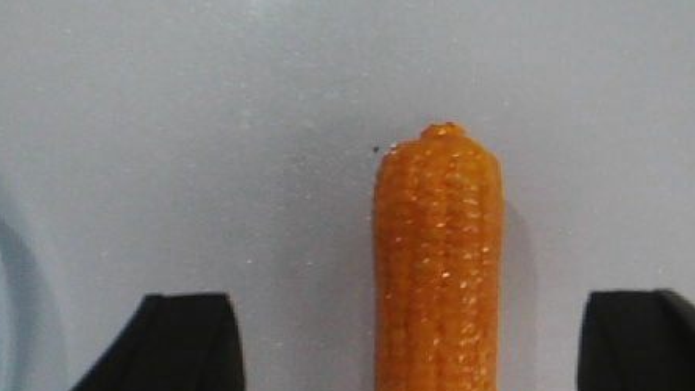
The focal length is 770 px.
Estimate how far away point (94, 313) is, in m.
0.29
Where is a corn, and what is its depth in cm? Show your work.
Location: (439, 200)
Endpoints: (378, 330), (496, 330)
Span in pixels = 496 - 378 = 118 px
True span ~ 3.7 cm
Distance from the camera = focal length * true span / span in pixels = 770 * 3.7 / 118 = 24.1 cm
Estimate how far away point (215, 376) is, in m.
0.10
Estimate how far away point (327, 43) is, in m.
0.31
